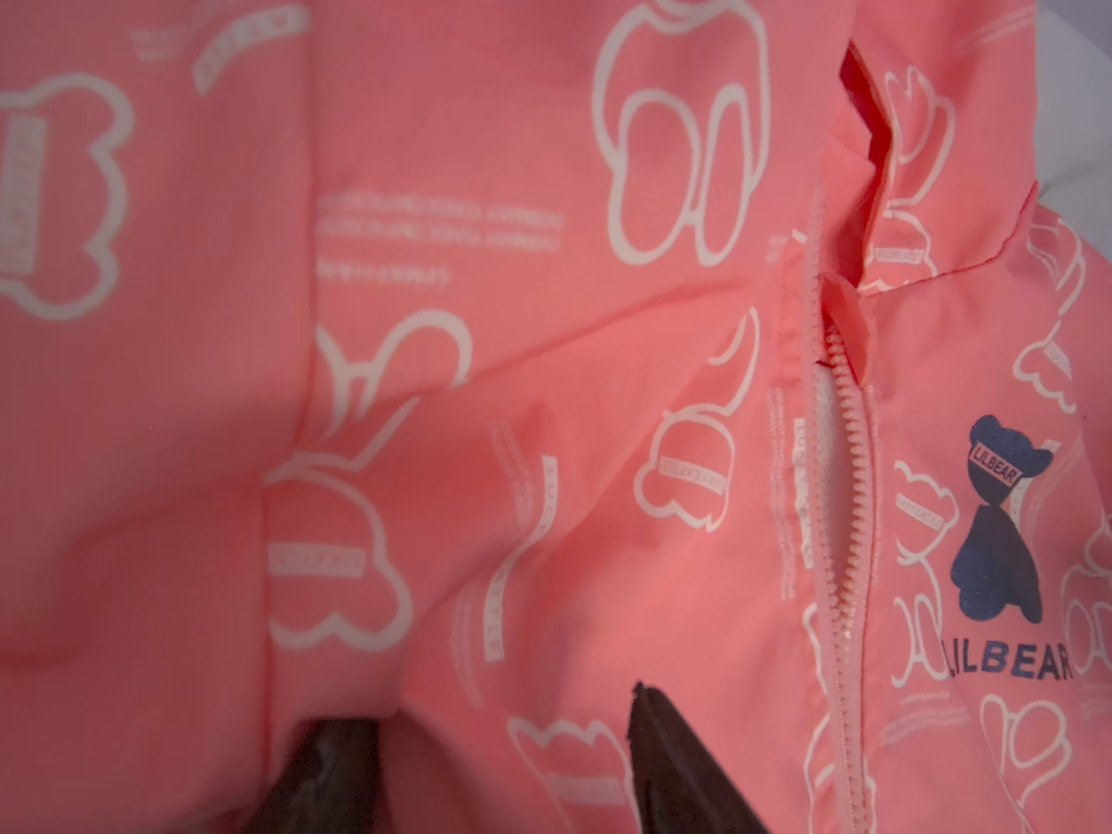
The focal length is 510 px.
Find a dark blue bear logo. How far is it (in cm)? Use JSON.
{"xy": [995, 572], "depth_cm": 20.1}
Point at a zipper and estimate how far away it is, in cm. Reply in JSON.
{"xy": [843, 588], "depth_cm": 16.0}
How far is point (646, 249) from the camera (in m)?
0.098
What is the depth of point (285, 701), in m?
0.079
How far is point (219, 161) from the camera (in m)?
0.074
